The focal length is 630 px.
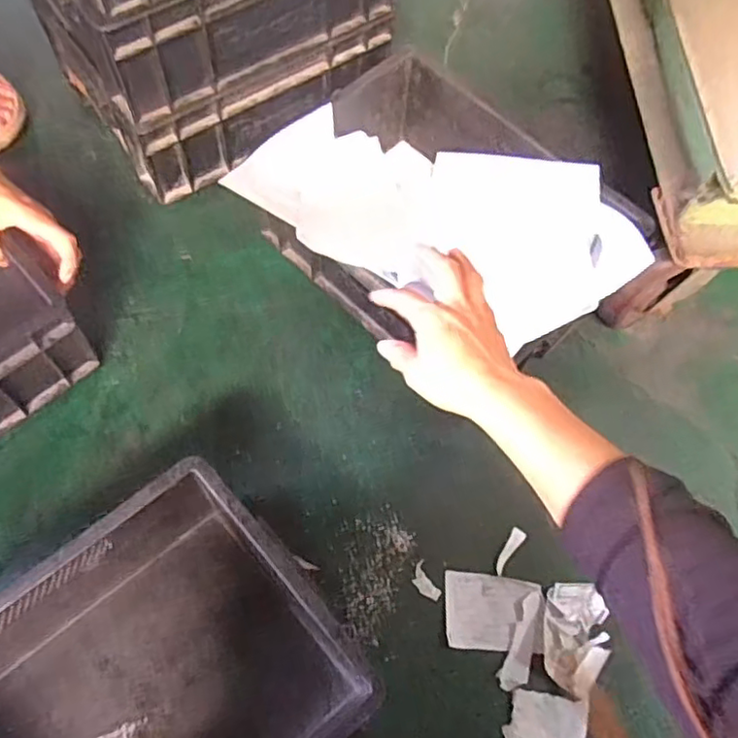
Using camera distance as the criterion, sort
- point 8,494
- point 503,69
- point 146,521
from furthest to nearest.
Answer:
point 503,69
point 8,494
point 146,521

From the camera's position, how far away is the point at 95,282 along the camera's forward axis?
0.73 metres

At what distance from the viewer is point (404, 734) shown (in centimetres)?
52.7

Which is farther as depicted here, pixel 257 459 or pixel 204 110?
pixel 204 110

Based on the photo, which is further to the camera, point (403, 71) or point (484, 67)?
point (484, 67)

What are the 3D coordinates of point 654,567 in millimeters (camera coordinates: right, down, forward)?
(137, 97, 296)

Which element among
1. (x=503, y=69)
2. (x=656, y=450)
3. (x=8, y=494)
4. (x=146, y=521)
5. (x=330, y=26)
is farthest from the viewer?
(x=503, y=69)

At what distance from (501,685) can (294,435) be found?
0.31 metres

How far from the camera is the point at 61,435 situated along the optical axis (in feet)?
2.10

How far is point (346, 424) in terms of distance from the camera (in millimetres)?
663

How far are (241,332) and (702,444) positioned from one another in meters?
0.51

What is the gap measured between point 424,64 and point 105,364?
1.560 feet

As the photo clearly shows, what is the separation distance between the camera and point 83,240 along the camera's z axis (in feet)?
2.48

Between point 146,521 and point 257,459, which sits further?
point 257,459

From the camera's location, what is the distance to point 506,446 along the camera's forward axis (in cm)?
39.1

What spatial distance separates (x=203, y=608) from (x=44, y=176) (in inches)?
22.31

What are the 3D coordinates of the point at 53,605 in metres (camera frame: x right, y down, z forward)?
(-0.283, 0.214, 0.543)

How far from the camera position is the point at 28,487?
0.61 m

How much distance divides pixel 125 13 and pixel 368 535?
0.52 metres

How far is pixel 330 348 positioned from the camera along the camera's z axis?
2.311 ft

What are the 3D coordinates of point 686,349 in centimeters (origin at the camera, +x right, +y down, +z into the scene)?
(35.8, -1.8, 72.7)

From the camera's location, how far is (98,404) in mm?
661

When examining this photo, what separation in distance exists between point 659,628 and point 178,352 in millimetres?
552
